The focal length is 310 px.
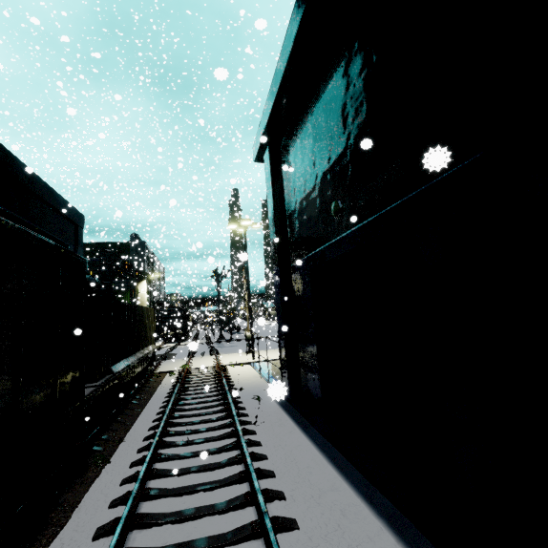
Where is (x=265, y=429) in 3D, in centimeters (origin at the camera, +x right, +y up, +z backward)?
(-24, -442, -878)

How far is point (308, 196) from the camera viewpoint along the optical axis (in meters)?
9.58

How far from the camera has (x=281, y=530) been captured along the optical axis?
449cm

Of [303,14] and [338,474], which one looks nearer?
[338,474]

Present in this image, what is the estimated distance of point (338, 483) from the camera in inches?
232

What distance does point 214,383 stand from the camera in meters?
14.7

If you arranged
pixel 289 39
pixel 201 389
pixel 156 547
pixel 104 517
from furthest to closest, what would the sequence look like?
pixel 201 389 > pixel 289 39 > pixel 104 517 > pixel 156 547

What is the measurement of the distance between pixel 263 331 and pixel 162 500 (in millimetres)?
48003

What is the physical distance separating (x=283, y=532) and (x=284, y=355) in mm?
7106

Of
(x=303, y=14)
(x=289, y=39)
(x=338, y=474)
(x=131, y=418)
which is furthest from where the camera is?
(x=131, y=418)

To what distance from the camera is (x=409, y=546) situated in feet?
14.1

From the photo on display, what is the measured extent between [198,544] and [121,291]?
142 feet

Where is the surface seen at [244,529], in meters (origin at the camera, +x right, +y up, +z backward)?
(-0.43, -3.71, -4.49)

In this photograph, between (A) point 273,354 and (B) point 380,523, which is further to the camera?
(A) point 273,354

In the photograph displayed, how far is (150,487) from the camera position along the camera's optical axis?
569cm

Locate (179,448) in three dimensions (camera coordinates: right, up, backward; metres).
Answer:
(-2.40, -4.40, -7.71)

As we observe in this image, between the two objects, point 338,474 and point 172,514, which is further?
point 338,474

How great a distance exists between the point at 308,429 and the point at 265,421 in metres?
1.44

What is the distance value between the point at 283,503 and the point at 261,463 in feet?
4.99

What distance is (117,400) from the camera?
42.3 feet

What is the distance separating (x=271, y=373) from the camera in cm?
1668

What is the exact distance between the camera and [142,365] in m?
16.1

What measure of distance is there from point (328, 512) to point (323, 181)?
728cm
